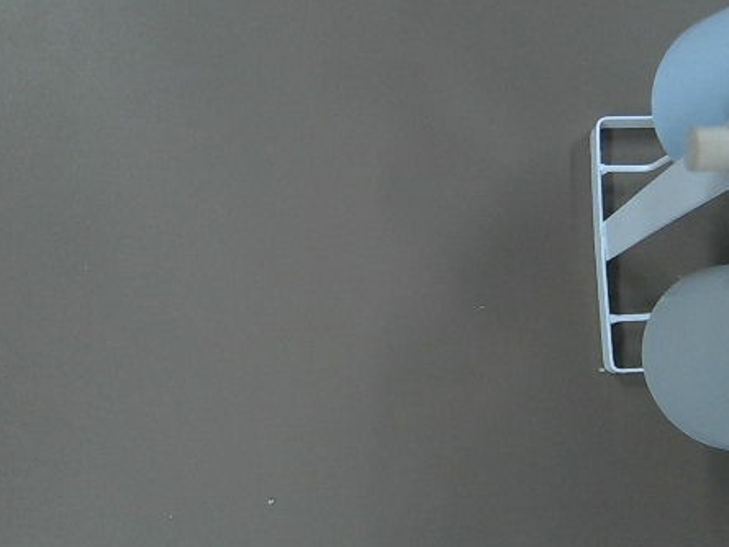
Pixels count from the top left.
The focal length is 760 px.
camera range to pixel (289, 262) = 0.403 m
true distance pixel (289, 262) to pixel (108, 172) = 0.108 m
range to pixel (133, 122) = 0.419 m
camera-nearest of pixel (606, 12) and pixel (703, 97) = Pixel (703, 97)
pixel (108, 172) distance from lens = 0.416 m
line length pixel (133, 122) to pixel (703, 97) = 0.286 m
